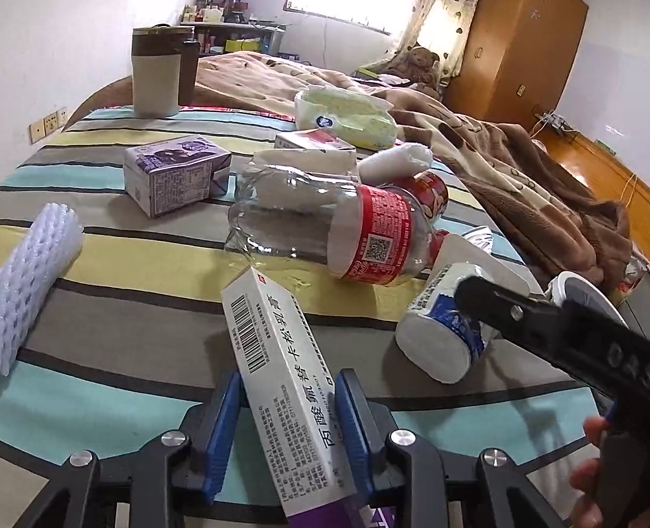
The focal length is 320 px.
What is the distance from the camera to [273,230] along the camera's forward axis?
164 mm

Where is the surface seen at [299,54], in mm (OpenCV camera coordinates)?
(-162, -1802, 2266)

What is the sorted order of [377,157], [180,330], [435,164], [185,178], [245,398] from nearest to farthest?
1. [245,398]
2. [180,330]
3. [185,178]
4. [377,157]
5. [435,164]

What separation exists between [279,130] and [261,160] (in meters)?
0.19

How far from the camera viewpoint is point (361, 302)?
0.19 metres

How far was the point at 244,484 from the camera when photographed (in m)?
0.10

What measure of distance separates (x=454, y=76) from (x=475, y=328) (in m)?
2.80

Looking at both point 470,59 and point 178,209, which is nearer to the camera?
point 178,209

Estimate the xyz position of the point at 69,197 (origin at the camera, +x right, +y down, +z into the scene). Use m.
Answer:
(-0.206, -0.062, 0.193)

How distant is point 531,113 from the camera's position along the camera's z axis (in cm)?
168.1

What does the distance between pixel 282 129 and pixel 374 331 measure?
1.067ft

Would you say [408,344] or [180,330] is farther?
[408,344]

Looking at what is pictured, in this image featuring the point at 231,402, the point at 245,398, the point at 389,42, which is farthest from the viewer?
the point at 389,42

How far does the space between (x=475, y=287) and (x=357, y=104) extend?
1.179ft

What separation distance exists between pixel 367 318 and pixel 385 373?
3.7 centimetres

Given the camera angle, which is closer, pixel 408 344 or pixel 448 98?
pixel 408 344

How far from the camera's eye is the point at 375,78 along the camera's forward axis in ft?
6.88

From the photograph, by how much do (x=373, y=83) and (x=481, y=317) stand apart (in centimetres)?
170.7

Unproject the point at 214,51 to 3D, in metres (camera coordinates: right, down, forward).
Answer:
(-0.752, -1.613, 1.865)

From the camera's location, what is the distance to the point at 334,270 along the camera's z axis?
0.18 m

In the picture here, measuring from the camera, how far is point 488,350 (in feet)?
0.64

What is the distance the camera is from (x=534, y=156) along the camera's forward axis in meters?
0.97

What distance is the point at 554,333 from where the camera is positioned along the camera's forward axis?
0.08 metres
